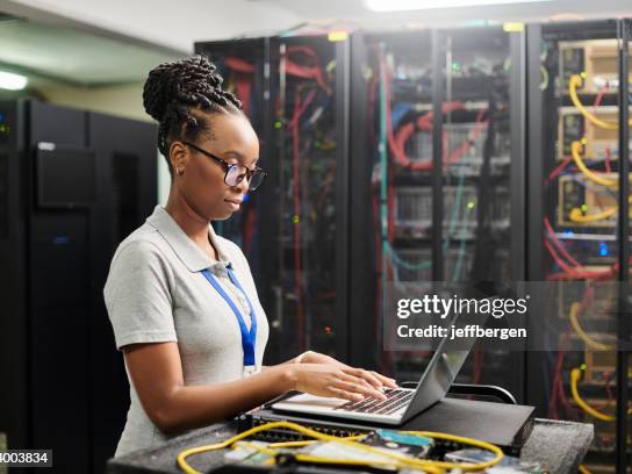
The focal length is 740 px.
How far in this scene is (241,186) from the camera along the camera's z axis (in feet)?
5.22

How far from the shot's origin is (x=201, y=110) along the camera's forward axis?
62.5 inches

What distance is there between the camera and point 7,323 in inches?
132

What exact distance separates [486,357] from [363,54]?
1.46 m

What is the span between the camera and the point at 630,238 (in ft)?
9.79

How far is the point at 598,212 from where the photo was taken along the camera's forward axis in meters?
3.08

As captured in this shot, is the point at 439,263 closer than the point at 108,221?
Yes

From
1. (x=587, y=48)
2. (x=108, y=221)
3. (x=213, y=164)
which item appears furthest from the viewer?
(x=108, y=221)

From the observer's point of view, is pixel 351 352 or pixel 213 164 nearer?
pixel 213 164

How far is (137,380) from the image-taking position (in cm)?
136

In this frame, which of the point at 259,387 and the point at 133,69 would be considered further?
the point at 133,69

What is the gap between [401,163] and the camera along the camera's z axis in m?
3.30

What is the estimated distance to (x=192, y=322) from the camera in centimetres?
146

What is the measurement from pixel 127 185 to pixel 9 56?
1.21 m

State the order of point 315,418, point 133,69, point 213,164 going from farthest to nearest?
point 133,69 → point 213,164 → point 315,418

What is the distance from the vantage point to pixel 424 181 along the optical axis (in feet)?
10.8

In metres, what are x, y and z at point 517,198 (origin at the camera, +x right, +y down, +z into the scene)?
(0.84, -0.16, 3.07)

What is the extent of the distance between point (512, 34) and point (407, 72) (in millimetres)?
484

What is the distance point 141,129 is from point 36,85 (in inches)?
66.2

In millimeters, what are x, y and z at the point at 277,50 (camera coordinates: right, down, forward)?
(-178, -852, 3360)

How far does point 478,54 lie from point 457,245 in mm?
838

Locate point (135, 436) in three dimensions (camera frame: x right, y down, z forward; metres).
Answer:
(-0.36, 0.39, 1.45)

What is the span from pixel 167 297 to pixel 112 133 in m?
2.80
